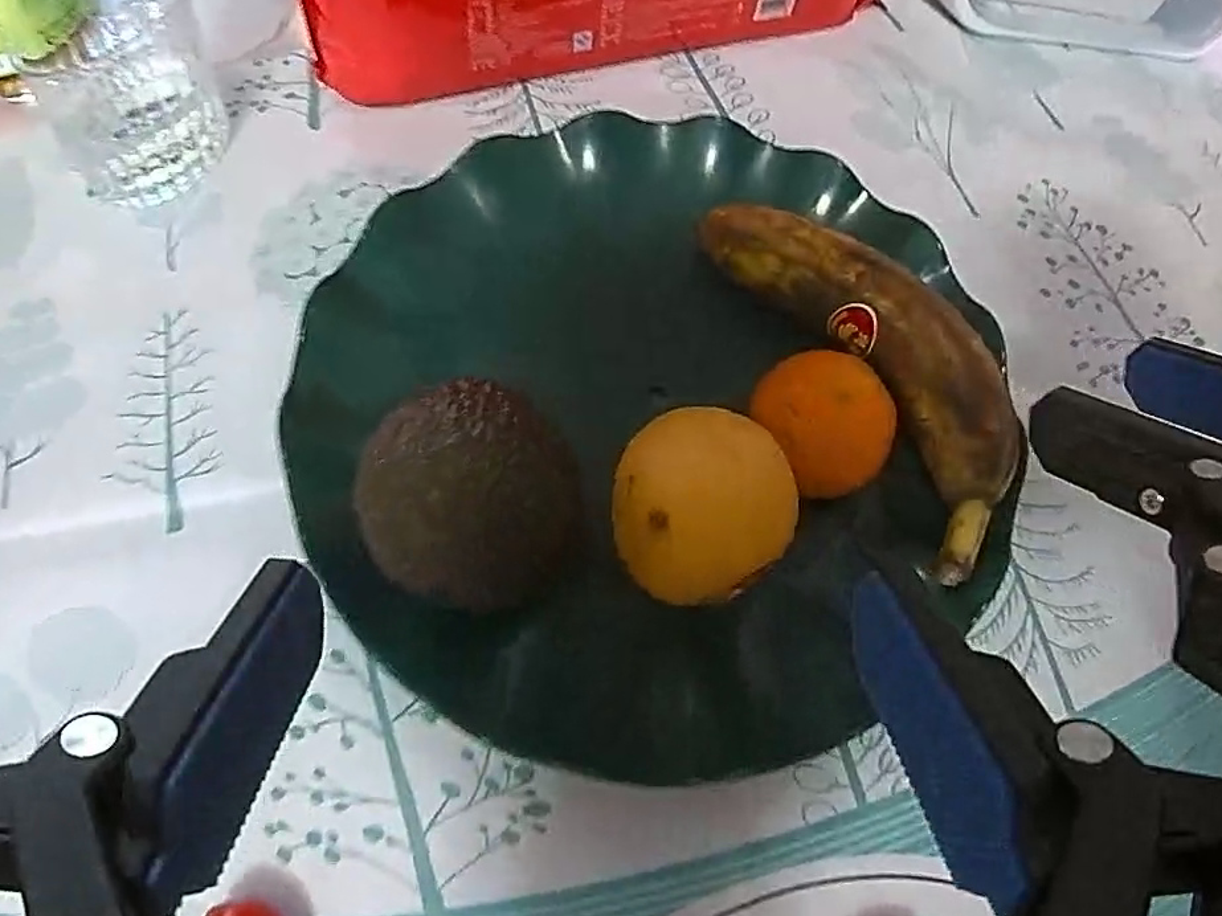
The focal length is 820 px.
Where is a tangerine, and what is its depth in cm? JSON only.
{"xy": [825, 421], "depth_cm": 23.0}
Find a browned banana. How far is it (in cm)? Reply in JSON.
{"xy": [875, 338], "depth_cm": 24.9}
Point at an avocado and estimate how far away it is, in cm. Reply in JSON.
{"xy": [468, 493], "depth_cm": 19.6}
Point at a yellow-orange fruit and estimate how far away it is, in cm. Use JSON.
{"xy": [703, 503], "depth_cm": 20.3}
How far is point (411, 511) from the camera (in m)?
0.20
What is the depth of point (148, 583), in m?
0.24
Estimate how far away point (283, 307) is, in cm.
29.7
